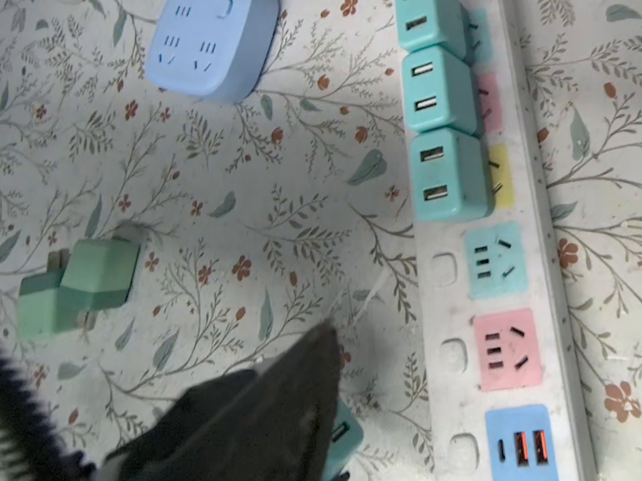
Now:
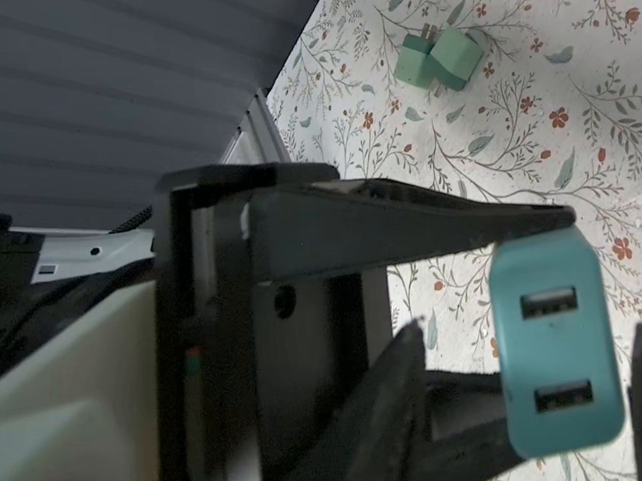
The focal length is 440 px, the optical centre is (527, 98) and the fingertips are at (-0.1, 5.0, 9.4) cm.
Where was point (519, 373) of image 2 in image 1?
out of view
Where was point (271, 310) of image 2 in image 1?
out of view
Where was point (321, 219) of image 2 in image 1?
out of view
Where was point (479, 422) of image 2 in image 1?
out of view
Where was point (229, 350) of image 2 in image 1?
out of view
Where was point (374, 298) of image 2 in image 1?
out of view
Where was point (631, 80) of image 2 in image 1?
[296, 193]
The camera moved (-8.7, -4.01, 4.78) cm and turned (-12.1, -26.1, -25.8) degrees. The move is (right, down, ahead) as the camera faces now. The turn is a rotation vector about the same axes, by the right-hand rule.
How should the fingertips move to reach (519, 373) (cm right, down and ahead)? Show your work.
In image 1: out of view, so can't triangulate
Depth ≈ 9.5 cm
Right of the camera ≈ -0.2 cm
Down from the camera ≈ 5.6 cm
From the fingertips = (right, down, depth) - fingertips = (-0.2, 5.6, 9.5) - (-0.1, 5.0, 9.4) = (-0.1, 0.6, 0.1) cm
Is that point where the fingertips would close? yes
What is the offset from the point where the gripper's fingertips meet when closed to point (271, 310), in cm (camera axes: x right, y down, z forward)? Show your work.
In image 1: out of view, so can't triangulate
Depth ≈ 10.7 cm
Right of the camera ≈ -6.2 cm
Down from the camera ≈ 4.9 cm
From the fingertips = (right, down, depth) - fingertips = (-6.2, 4.9, 10.7) - (-0.1, 5.0, 9.4) = (-6.1, -0.1, 1.3) cm
Is that point where the fingertips would close? no
